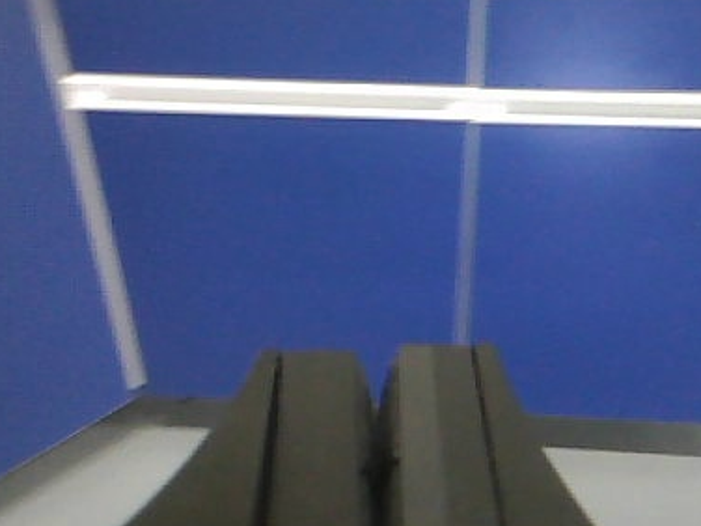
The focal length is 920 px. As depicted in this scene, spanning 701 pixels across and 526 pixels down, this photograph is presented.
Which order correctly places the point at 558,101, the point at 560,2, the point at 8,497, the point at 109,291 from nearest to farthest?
the point at 560,2
the point at 558,101
the point at 109,291
the point at 8,497

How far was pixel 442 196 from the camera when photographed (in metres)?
0.897

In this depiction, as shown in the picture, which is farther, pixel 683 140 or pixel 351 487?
pixel 683 140

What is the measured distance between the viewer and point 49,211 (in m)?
0.925

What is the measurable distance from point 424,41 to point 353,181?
16.5 cm

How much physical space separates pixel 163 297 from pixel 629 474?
0.595 m

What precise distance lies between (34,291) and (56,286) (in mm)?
25

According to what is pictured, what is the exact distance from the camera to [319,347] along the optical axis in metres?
1.052

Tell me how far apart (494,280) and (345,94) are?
0.264 metres

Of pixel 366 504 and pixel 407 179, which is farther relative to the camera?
pixel 407 179

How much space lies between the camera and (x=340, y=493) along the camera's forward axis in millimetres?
94

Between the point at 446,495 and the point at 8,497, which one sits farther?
the point at 8,497

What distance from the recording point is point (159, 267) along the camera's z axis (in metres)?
0.986

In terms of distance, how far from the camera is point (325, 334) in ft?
3.388

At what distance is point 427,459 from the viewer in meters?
0.096

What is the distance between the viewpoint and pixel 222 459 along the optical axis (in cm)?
9.5

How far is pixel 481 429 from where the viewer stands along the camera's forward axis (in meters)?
0.101

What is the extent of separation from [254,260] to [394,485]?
2.894 feet

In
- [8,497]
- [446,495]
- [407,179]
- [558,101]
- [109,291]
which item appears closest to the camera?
[446,495]

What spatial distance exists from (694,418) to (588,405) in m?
0.121

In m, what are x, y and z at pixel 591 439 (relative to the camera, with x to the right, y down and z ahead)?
(0.303, 0.219, 1.173)

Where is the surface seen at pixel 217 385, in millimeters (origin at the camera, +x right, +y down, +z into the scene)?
(-155, 141, 1098)

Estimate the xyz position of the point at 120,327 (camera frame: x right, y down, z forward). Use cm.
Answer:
(-25.6, 7.0, 104.4)
